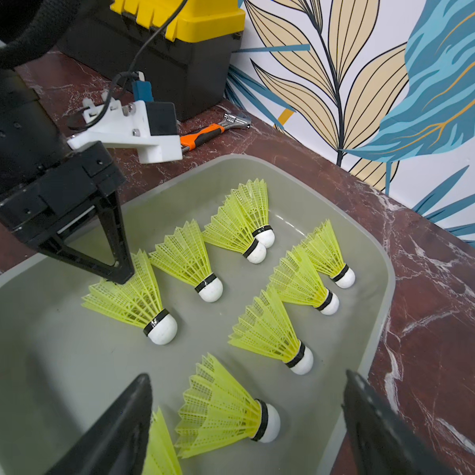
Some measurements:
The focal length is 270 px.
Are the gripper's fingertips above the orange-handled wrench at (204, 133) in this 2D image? no
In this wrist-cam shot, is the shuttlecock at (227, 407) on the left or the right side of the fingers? left
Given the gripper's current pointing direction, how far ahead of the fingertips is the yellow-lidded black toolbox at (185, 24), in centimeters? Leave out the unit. 39.5
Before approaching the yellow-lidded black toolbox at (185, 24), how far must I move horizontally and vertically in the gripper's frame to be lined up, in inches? left: 3.6, then up: 6.6
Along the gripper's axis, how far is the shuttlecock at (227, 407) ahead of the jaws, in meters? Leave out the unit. 0.059
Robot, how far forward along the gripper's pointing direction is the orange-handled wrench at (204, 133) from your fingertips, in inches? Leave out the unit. 16.9
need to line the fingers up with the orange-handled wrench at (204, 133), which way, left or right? left
